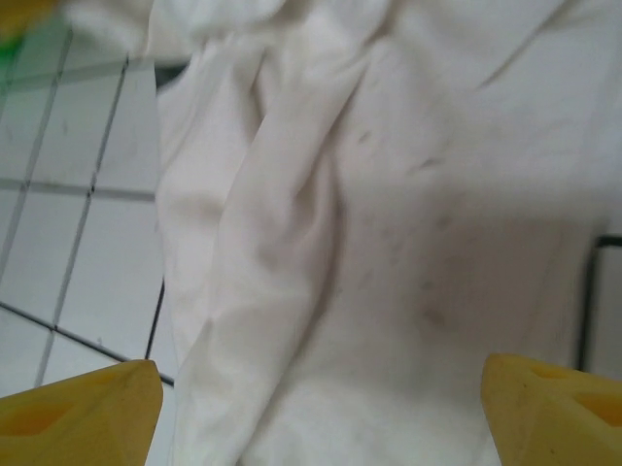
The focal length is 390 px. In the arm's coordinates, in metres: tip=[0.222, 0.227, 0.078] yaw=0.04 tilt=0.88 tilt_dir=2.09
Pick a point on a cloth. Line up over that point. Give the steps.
Cloth: at (390, 172)
Going straight down, the gripper lands at: (399, 367)
Error right in the picture ≈ 0.003 m
Error up in the picture ≈ 0.079 m
Picture right, in the arm's axes = (cos(yaw), sin(yaw)) = (cos(0.04), sin(0.04)) = (0.999, 0.040)
Picture up, in the arm's axes = (-sin(yaw), cos(yaw)) = (-0.040, 0.999)
Move = error right × picture right + error up × picture up = 0.003 × (0.999, 0.040) + 0.079 × (-0.040, 0.999) = (0.000, 0.079) m
Goal = tip + move = (0.222, 0.227) + (0.000, 0.079) = (0.222, 0.306) m
Length of the move = √(0.000² + 0.079²) = 0.079 m
Lined up already (within 0.02 m)? 0.079 ≥ 0.02, so no
